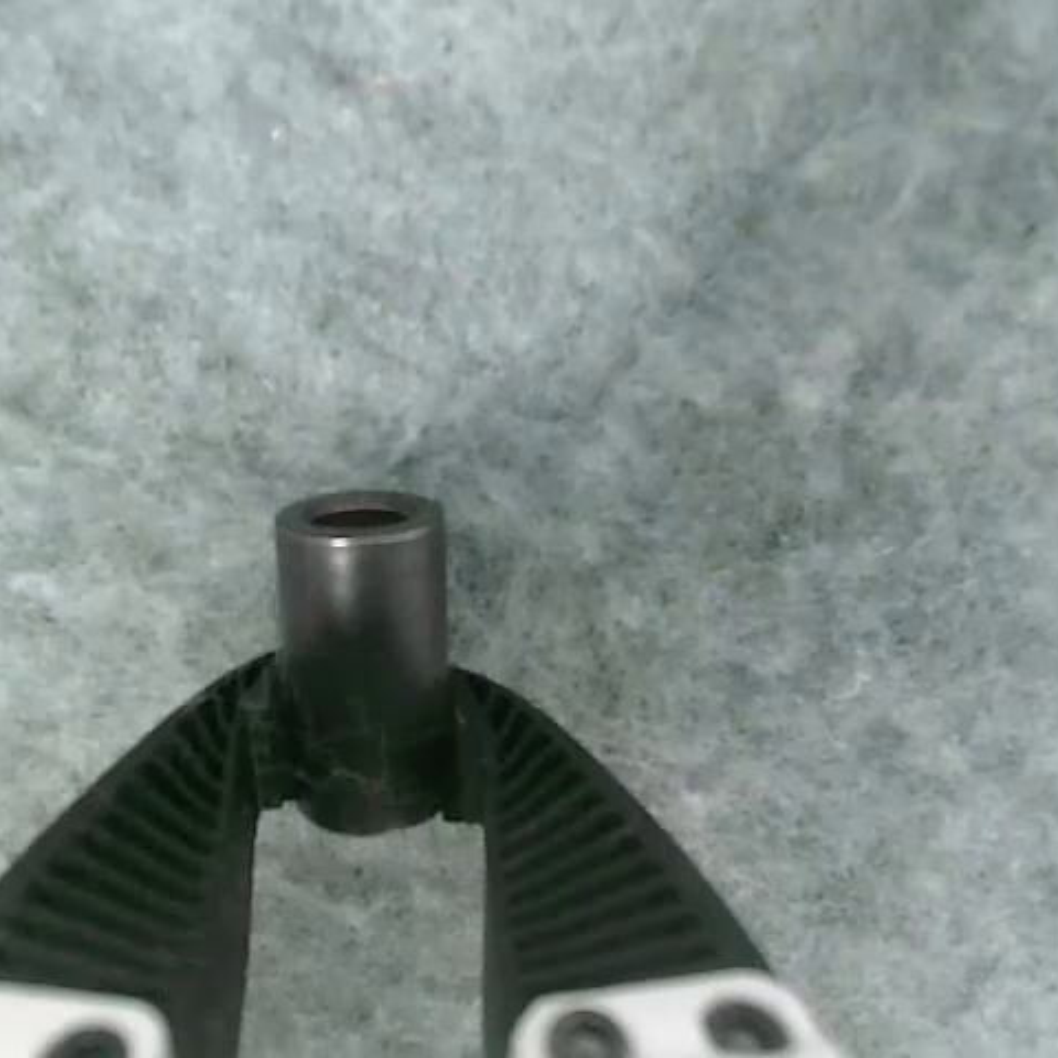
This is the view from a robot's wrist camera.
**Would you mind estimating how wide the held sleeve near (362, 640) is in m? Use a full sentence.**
A gripper closing on the held sleeve near (362, 640) needs an opening of about 0.019 m.

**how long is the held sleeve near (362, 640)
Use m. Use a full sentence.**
The real-world length of the held sleeve near (362, 640) comes to approximately 0.038 m.

